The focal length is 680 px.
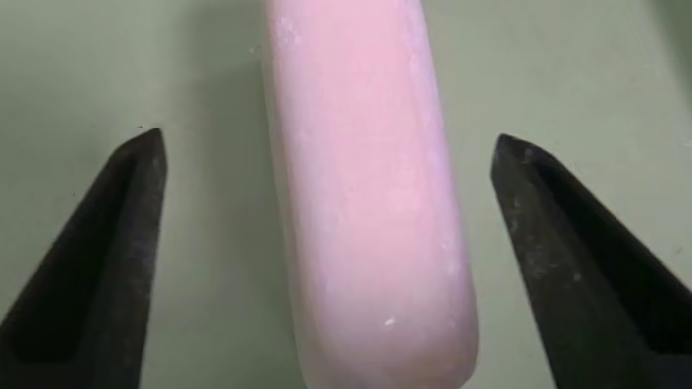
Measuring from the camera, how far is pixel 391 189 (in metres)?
0.111

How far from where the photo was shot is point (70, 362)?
0.080m

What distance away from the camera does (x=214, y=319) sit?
162 mm

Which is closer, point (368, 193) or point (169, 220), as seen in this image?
point (368, 193)

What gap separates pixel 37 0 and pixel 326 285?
12.1cm

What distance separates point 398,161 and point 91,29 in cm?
10.4

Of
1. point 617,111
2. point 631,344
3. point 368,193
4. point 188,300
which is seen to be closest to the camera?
point 631,344

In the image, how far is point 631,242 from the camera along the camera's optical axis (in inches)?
4.18

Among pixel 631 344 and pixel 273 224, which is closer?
pixel 631 344

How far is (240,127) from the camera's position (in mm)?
172

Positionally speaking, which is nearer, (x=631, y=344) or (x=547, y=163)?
(x=631, y=344)

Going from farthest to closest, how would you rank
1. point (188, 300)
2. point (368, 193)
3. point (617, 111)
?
1. point (617, 111)
2. point (188, 300)
3. point (368, 193)

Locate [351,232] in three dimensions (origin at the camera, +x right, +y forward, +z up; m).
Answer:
(0.001, 0.109, -0.006)

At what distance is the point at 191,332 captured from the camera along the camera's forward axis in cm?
16.0

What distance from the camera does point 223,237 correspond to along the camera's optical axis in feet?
0.544

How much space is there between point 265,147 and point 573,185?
0.081 meters

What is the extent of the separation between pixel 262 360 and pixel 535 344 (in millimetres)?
65

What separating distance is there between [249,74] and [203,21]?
0.76 inches

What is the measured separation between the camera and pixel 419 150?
114 mm

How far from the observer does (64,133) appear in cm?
16.6

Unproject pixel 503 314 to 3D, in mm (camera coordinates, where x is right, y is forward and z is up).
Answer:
(38, 170, -29)

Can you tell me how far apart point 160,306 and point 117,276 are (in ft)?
0.232

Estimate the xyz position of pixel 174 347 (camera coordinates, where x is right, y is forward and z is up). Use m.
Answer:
(-0.041, 0.159, -0.036)
